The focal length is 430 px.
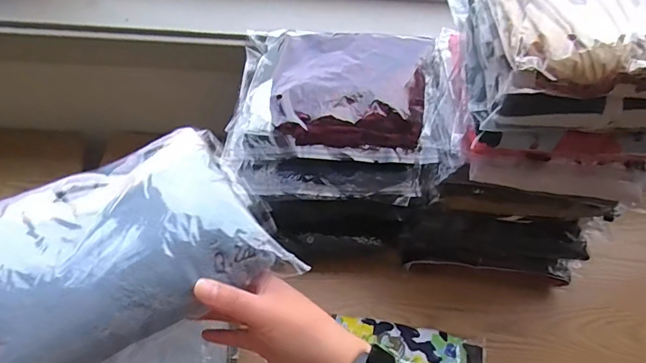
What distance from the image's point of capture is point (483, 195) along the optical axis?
579 mm

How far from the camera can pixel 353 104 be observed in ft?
1.76

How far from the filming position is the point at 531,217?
24.30 inches

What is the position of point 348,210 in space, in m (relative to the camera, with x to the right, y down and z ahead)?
(0.039, 0.043, 0.652)

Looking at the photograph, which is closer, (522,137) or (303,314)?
(303,314)

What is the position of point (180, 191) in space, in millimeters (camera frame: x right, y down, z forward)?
(-117, 8, 355)

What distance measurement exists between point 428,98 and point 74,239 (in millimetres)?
445

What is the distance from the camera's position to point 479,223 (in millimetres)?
625

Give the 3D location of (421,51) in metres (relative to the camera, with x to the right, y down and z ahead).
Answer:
(0.135, -0.180, 0.598)

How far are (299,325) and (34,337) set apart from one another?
0.570 feet

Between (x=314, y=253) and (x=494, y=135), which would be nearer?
(x=494, y=135)

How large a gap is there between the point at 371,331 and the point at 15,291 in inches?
16.04

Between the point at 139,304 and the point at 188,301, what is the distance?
1.33 inches

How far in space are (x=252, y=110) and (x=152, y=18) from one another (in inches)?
13.57

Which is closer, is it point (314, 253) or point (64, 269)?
point (64, 269)

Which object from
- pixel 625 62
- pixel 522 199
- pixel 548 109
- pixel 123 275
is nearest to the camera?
pixel 123 275

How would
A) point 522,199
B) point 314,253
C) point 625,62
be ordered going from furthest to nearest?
point 314,253, point 522,199, point 625,62

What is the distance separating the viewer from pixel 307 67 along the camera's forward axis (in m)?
0.57

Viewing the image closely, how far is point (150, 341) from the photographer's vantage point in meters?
0.52

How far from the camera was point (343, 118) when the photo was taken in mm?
533

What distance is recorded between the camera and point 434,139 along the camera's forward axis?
1.814ft

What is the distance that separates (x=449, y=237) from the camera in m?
0.64

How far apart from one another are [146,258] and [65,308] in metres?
0.06
